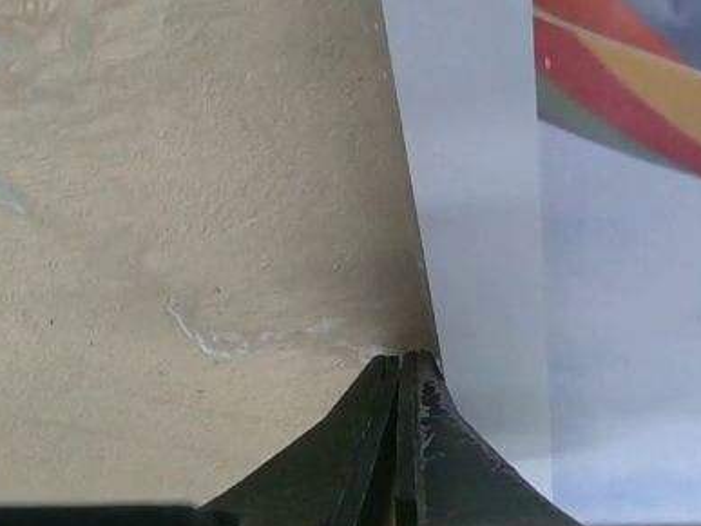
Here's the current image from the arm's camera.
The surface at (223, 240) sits 149 millimeters from the camera.
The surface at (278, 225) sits 145 millimeters from the camera.
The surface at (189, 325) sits 162 millimeters from the camera.
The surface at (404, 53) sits 120 millimeters from the camera.
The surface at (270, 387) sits 168 millimeters from the camera.
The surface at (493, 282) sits 139 millimeters from the camera.
